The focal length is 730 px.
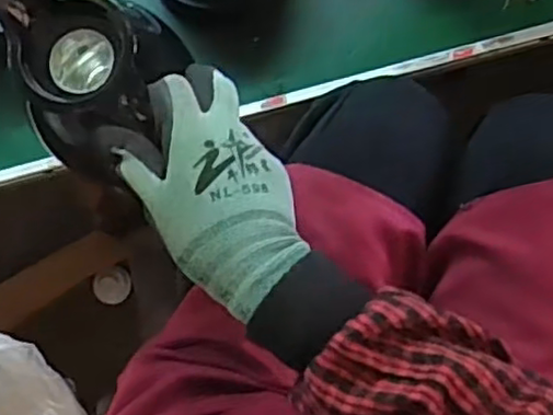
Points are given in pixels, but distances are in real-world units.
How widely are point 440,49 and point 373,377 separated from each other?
347 millimetres

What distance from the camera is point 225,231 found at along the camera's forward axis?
1.291 ft

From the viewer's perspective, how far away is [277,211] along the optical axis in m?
0.41

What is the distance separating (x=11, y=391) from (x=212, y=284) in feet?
1.28

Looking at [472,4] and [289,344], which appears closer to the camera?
[289,344]

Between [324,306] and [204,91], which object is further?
[204,91]

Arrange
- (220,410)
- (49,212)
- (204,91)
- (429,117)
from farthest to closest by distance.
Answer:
(49,212), (429,117), (220,410), (204,91)

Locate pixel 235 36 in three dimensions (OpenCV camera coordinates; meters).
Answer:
(-0.035, -0.148, 0.626)

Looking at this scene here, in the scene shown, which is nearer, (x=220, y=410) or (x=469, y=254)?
(x=220, y=410)

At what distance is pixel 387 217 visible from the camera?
555 millimetres

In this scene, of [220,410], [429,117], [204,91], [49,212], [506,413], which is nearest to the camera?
[506,413]

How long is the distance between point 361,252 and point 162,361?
176 millimetres

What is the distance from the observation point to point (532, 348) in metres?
0.56

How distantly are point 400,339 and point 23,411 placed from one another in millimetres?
451

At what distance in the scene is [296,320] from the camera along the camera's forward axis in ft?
1.25

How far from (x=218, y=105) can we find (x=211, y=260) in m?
0.10

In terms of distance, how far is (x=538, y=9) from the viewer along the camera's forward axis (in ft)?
2.00

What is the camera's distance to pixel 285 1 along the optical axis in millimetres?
622

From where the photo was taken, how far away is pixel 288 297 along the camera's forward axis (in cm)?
38.3

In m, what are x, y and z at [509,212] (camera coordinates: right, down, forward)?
(0.171, 0.004, 0.563)

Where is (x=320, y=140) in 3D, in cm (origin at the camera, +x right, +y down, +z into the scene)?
(3.4, -5.3, 58.6)

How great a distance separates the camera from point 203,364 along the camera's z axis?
56.0cm

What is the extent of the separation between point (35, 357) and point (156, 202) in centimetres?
27.6
